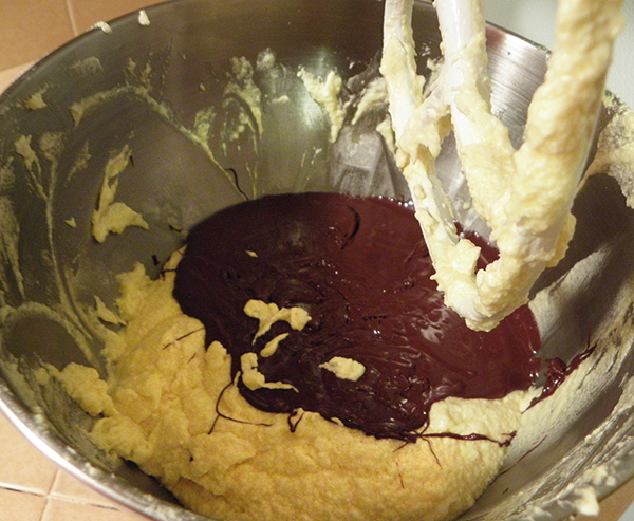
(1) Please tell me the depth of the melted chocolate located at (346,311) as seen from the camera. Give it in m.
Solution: Maybe 0.325 m.
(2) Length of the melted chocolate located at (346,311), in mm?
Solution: Looks like 140 mm.
